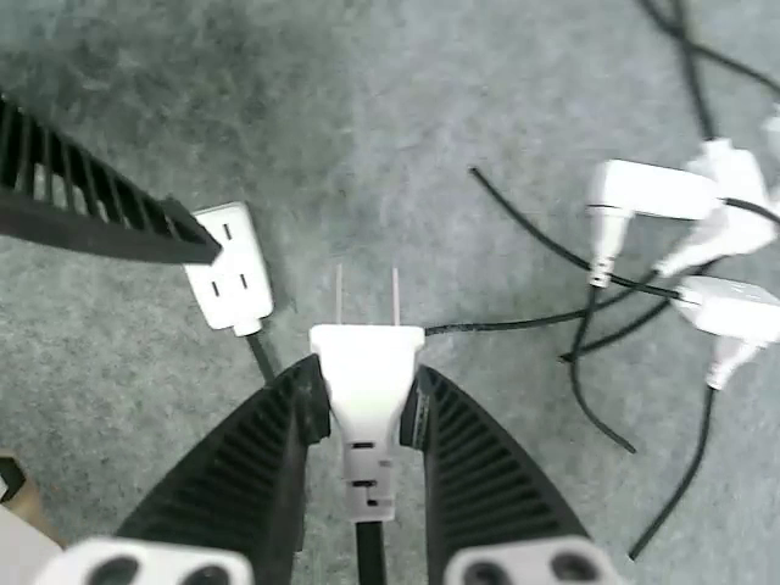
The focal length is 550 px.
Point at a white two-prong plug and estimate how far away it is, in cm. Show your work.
Pixel: (367, 347)
Endpoints: (367, 324), (367, 522)
Apparent size = 522 − 324 = 198 px
True size ≈ 4.4 cm
Distance = focal length × true size / apparent size = 550 × 4.4 / 198 = 12.2 cm
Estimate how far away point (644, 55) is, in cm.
26.6
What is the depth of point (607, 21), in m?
0.257
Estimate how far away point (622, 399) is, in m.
0.315
